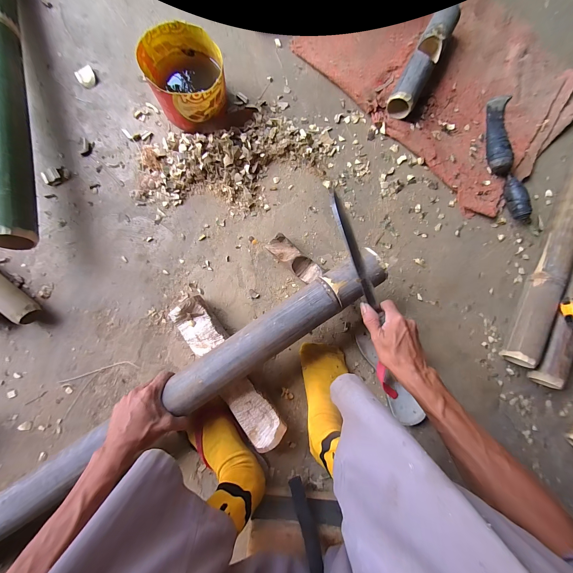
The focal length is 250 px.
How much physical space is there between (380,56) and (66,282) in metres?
0.829

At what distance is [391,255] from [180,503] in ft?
1.801

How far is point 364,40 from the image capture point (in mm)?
566

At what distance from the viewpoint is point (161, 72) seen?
1.634 ft

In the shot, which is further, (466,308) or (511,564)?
(466,308)

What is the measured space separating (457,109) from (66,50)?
840 millimetres

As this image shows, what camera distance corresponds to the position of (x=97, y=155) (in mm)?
512

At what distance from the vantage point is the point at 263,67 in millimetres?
558

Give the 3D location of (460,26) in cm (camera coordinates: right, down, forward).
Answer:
(40.2, -60.2, 58.1)

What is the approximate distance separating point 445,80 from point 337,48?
257 millimetres

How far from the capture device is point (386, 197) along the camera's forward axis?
1.833 ft

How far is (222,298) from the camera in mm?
526

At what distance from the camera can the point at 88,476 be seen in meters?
0.318

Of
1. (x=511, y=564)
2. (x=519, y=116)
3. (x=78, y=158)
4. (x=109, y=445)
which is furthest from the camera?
(x=519, y=116)

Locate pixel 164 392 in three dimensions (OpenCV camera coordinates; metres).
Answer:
(-0.196, 0.171, 0.404)

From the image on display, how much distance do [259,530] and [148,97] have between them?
832mm

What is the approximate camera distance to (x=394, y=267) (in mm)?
553

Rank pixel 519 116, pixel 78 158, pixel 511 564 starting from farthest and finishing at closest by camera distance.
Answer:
1. pixel 519 116
2. pixel 78 158
3. pixel 511 564

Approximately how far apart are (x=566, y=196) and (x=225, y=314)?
0.770 metres

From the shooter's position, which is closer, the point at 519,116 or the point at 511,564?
the point at 511,564

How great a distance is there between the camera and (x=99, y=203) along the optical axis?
514mm

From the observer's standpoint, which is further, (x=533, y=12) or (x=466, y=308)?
(x=533, y=12)

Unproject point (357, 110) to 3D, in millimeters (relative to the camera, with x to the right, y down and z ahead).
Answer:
(158, -394, 564)
